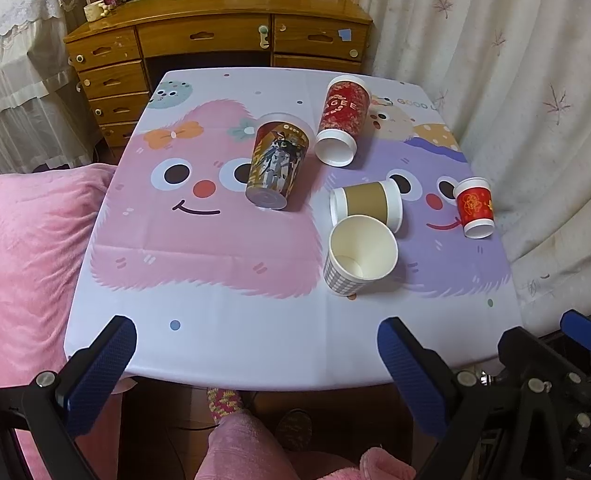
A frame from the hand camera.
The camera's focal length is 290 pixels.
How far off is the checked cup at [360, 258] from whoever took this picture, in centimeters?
Somewhere near 34.7 cm.
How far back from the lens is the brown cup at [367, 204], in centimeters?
Somewhere near 35.2 cm.
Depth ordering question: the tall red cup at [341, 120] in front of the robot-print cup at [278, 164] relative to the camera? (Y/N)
N
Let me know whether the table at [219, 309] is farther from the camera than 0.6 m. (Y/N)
N
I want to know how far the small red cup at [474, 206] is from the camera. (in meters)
0.383 m, roughly.
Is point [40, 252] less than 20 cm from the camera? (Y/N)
N
